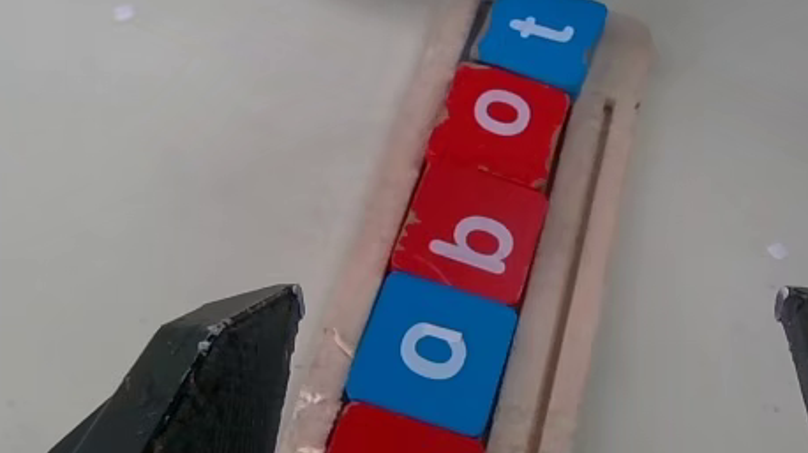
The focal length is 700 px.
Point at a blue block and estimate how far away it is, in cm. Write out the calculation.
Location: (433, 349)
Endpoints: (365, 332), (500, 374)
Size in pixels = √((500 − 365)² + (374 − 332)²) = 141 px
Actual size ≈ 3.0 cm
Distance = focal length × actual size / size in pixels = 700 × 3.0 / 141 = 14.9 cm
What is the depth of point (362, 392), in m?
0.144
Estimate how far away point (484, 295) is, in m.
0.156
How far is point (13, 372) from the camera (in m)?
0.143
